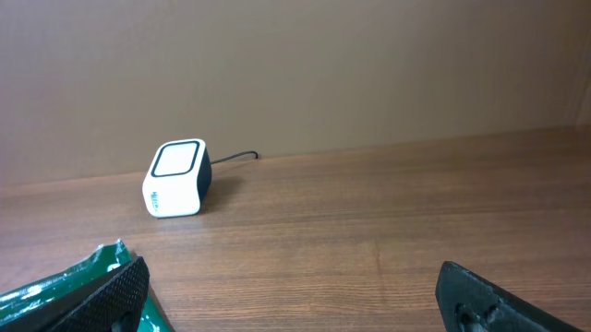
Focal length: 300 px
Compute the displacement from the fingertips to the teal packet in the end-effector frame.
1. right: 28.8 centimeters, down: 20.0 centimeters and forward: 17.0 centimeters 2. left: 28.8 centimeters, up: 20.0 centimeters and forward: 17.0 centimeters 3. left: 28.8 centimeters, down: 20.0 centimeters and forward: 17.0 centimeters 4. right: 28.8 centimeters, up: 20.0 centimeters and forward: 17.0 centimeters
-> 3
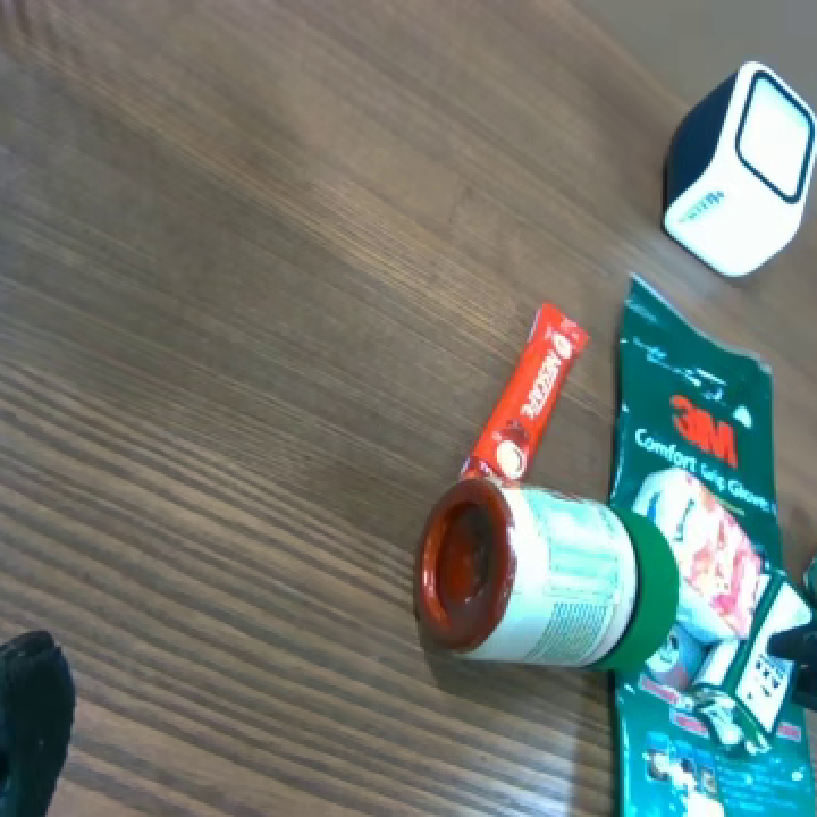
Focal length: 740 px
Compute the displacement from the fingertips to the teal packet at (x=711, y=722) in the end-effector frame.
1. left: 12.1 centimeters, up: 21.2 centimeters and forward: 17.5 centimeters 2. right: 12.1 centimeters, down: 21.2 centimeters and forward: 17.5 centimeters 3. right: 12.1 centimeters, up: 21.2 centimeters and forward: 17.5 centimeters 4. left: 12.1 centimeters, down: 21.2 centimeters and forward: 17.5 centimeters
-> 2
